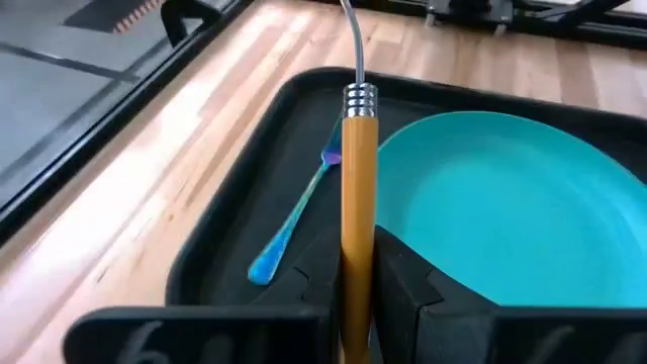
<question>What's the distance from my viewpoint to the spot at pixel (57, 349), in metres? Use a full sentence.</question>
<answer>Relative to the camera, the spot at pixel (57, 349) sits at a depth of 0.245 metres.</answer>
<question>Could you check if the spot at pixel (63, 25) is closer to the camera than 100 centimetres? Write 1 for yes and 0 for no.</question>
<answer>0</answer>
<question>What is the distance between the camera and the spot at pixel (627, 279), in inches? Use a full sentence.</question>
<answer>From the lens, the spot at pixel (627, 279) is about 10.2 inches away.</answer>
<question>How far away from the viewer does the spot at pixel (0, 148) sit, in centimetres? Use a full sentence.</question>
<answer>The spot at pixel (0, 148) has a depth from the camera of 155.9 centimetres.</answer>
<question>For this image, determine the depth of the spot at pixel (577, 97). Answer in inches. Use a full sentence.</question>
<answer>Relative to the camera, the spot at pixel (577, 97) sits at a depth of 16.0 inches.</answer>
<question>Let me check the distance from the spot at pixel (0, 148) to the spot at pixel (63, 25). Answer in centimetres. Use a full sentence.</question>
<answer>The distance from the spot at pixel (0, 148) to the spot at pixel (63, 25) is 114.8 centimetres.</answer>
